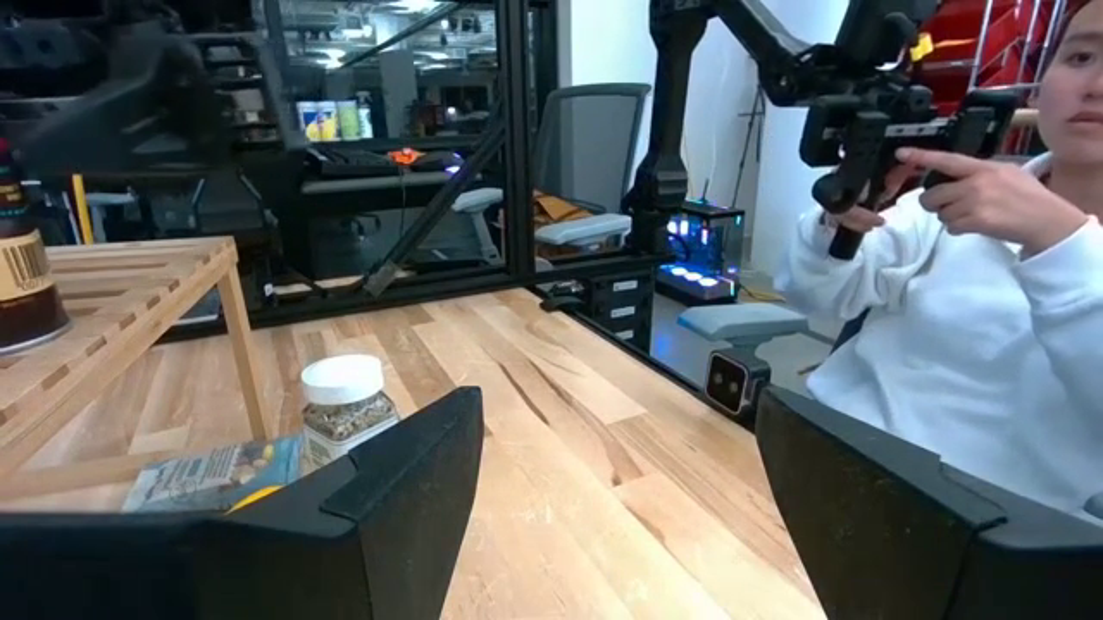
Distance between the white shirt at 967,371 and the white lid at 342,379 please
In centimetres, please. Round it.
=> 53 centimetres.
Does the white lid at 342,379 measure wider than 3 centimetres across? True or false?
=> True.
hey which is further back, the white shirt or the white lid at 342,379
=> The white shirt.
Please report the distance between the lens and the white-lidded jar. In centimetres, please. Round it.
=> 32 centimetres.
